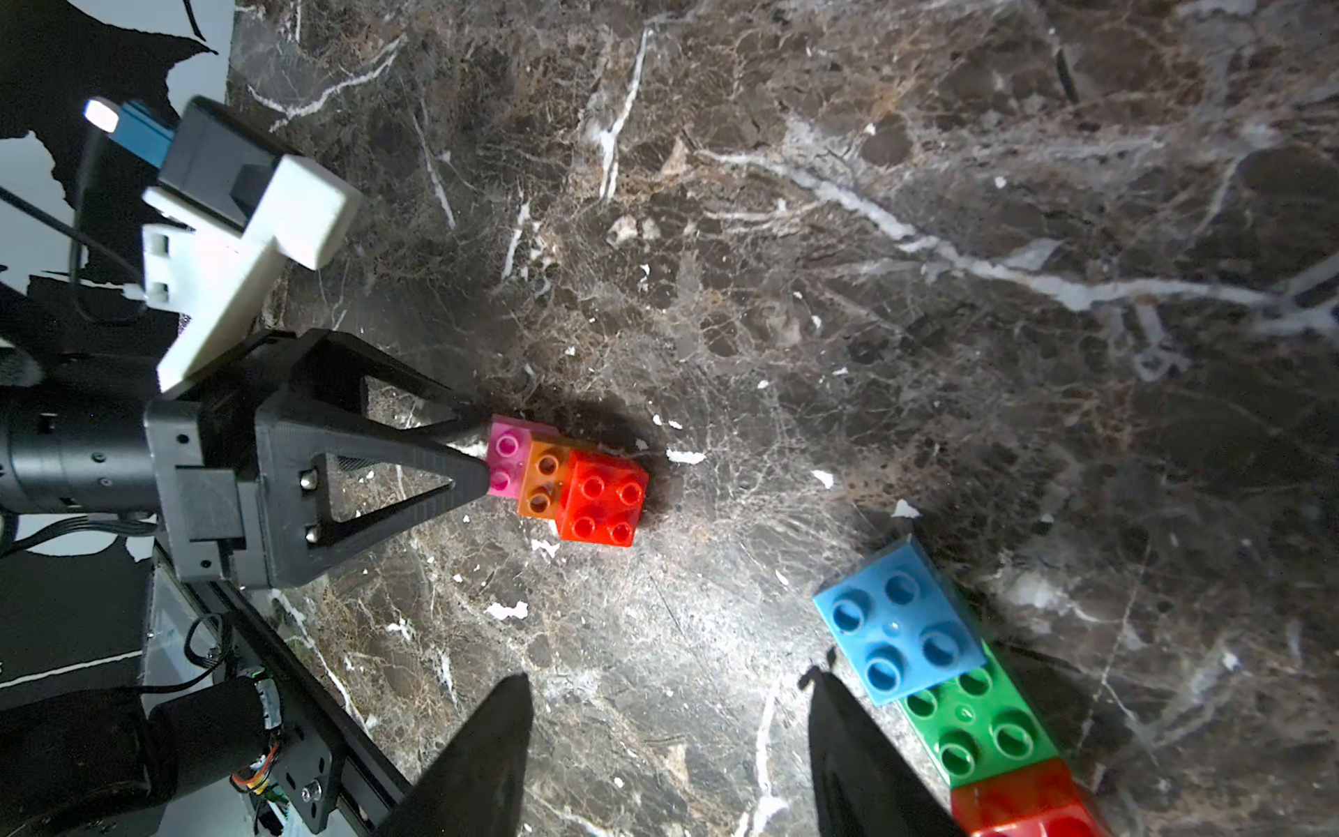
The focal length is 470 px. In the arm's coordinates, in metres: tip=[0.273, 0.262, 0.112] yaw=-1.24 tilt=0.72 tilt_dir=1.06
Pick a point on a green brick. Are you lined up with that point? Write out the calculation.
Green brick: at (978, 727)
Going straight down, the gripper lands at: (795, 585)
Offset right in the picture ≈ 0.057 m
Offset up in the picture ≈ -0.027 m
Picture right, in the arm's axes = (cos(yaw), sin(yaw)) = (cos(-1.24), sin(-1.24)) = (0.325, -0.946)
Picture up, in the arm's axes = (-sin(yaw), cos(yaw)) = (0.946, 0.325)
Move = offset right * picture right + offset up * picture up = 0.057 * (0.325, -0.946) + (-0.027) * (0.946, 0.325) = (-0.007, -0.063) m
Target = tip + move = (0.273, 0.262) + (-0.007, -0.063) = (0.266, 0.199) m
Distance to move = sqrt((-0.007)^2 + (-0.063)^2) = 0.063 m
Lined up (within 0.02 m)? 0.063 >= 0.02, so no
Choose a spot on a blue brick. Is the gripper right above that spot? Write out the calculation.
Blue brick: at (895, 614)
Going straight down, the gripper lands at: (795, 585)
Offset right in the picture ≈ 0.037 m
Offset up in the picture ≈ 0.005 m, ignoring height (the point only appears below the landing spot because of the viewpoint)
Picture right, in the arm's axes = (cos(yaw), sin(yaw)) = (cos(-1.24), sin(-1.24)) = (0.325, -0.946)
Picture up, in the arm's axes = (-sin(yaw), cos(yaw)) = (0.946, 0.325)
Move = offset right * picture right + offset up * picture up = 0.037 * (0.325, -0.946) + 0.005 * (0.946, 0.325) = (0.017, -0.033) m
Target = tip + move = (0.273, 0.262) + (0.017, -0.033) = (0.290, 0.229) m
Distance to move = sqrt(0.017^2 + (-0.033)^2) = 0.037 m
Lined up (within 0.02 m)? 0.037 >= 0.02, so no
